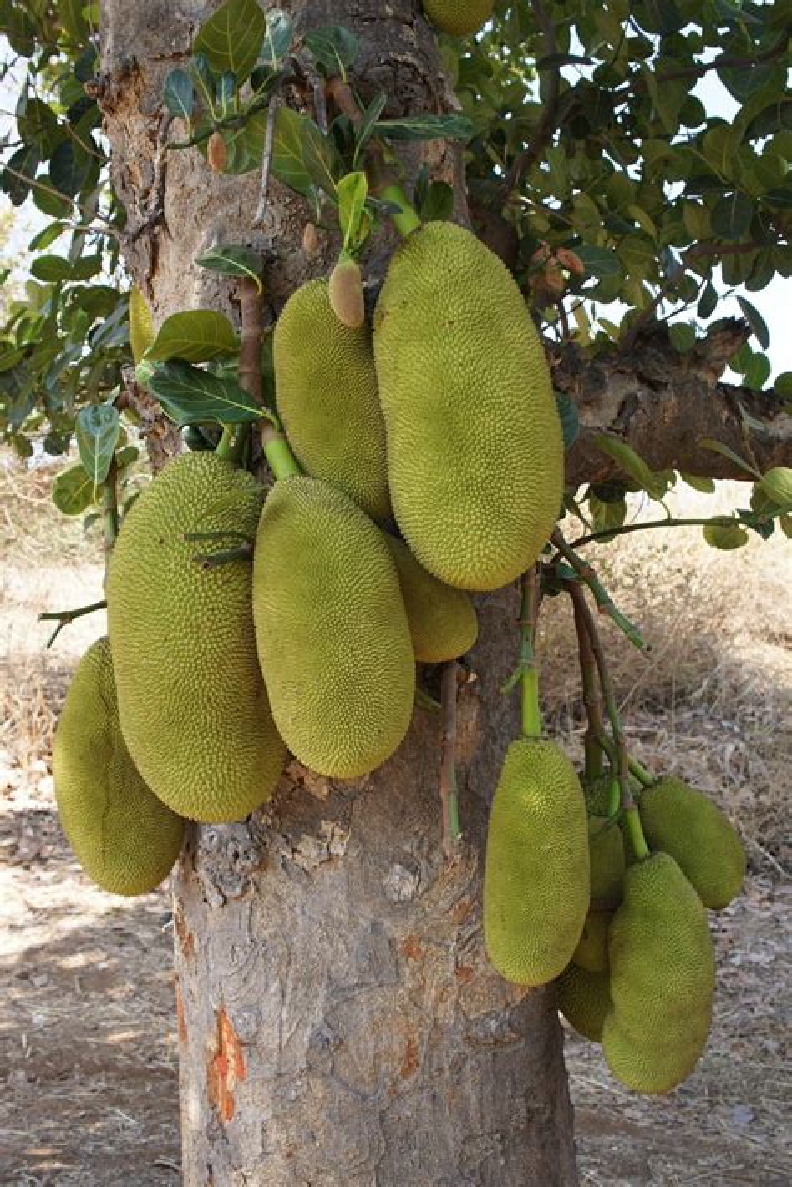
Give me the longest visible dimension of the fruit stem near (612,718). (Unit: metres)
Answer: I make the fruit stem near (612,718) about 0.35 m.
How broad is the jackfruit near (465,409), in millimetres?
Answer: Roughly 162 mm.
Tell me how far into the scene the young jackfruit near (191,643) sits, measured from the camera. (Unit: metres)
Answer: It's about 1.89 m away.
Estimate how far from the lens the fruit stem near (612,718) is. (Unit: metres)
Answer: Its depth is about 2.36 m.
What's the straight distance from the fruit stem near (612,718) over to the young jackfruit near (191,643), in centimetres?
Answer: approx 67 cm
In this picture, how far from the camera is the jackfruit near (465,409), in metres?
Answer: Roughly 1.85 m.
